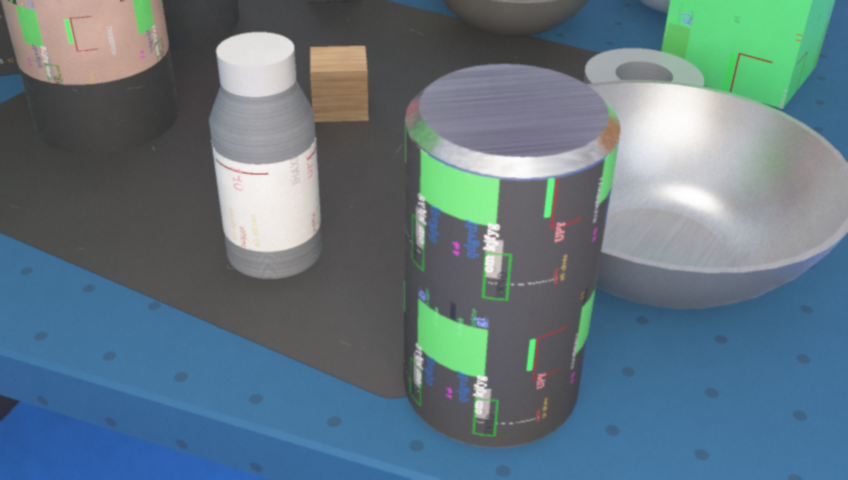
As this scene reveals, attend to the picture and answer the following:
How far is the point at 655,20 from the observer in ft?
2.105

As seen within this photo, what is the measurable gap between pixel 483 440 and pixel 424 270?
7.0cm

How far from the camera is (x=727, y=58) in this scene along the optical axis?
549 millimetres

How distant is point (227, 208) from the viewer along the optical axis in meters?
0.403

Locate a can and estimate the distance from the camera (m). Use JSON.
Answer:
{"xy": [502, 248], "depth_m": 0.285}

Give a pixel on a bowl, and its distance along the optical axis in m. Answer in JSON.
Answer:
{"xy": [714, 196], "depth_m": 0.456}

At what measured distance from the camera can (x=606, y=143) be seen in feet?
0.924

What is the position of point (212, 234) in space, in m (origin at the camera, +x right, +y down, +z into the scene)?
(-0.097, -0.003, 0.442)

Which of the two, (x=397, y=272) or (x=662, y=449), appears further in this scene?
(x=397, y=272)

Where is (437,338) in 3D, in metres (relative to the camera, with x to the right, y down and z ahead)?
(0.004, 0.033, 0.317)

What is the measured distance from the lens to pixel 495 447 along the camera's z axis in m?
0.338

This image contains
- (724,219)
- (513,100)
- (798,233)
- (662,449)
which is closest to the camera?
(513,100)

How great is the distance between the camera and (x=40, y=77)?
18.64 inches

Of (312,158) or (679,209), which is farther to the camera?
(679,209)

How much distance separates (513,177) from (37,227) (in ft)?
0.882

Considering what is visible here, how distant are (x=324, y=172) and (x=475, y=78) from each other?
0.190 m

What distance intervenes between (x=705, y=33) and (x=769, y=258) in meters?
0.183

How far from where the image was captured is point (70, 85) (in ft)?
1.549

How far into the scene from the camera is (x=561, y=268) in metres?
0.294
